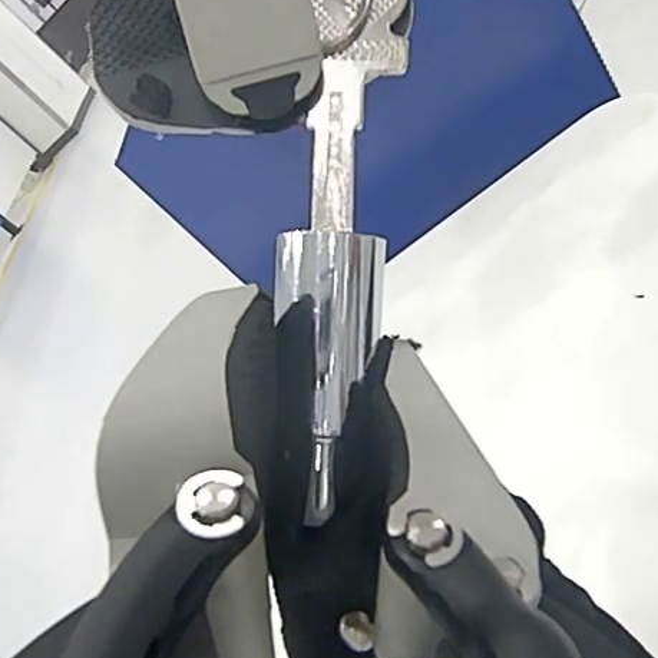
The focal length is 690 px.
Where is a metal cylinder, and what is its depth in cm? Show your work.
Location: (339, 270)
Edges: (313, 524), (332, 230)
Apparent size = sqrt((332 - 313)^2 + (524 - 230)^2) = 295 px
True size: about 4.8 cm
Depth = focal length * true size / apparent size = 690 * 4.8 / 295 = 11.2 cm
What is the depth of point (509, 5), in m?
0.577
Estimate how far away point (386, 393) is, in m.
0.109
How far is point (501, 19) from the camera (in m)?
0.583
